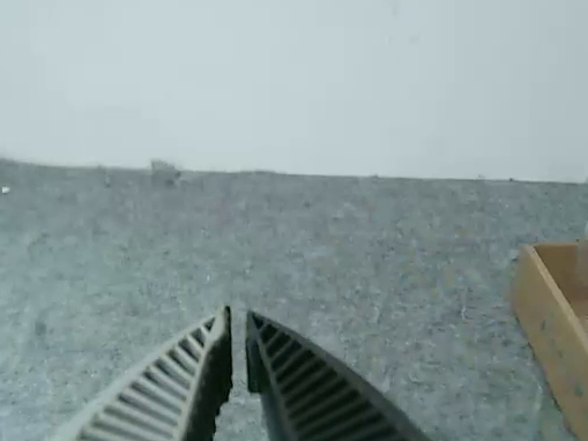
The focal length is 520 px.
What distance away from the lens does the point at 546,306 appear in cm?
31.5

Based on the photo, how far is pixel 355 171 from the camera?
510 millimetres

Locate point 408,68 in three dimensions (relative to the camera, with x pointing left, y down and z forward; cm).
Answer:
(-9.7, -12.8, 44.5)

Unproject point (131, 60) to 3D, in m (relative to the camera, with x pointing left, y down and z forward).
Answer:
(0.146, -0.143, 0.471)

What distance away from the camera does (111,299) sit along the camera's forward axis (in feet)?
1.240

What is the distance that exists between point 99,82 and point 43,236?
0.152 meters

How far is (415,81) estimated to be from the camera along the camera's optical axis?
17.78 inches

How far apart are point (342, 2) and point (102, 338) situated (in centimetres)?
31.2

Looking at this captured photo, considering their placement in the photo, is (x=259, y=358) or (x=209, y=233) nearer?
(x=259, y=358)

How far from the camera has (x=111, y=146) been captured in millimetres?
524

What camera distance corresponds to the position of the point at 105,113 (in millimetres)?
504

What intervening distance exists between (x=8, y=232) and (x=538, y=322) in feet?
1.375

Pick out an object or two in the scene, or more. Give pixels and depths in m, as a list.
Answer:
- box (566, 357): 0.290 m

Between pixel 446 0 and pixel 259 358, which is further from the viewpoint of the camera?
pixel 446 0

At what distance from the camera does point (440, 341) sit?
1.127ft

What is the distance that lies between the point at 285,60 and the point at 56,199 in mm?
248

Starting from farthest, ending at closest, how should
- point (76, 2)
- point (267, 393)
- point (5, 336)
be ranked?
1. point (76, 2)
2. point (5, 336)
3. point (267, 393)

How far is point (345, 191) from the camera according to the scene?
0.489m
